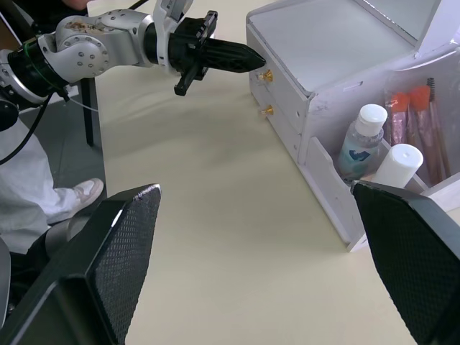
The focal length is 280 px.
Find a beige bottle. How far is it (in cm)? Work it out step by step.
Position in the image: (397, 166)
Edge pixels: (384, 159), (413, 176)
Size in the image = √((413 − 384)² + (176 − 159)²) = 34 px
Physical size ≈ 2.7 cm
Depth = focal length × physical size / size in the image = 280 × 2.7 / 34 = 22.2 cm
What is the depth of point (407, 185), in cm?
25.9
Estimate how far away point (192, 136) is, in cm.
41.1
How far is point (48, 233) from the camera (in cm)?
42.1
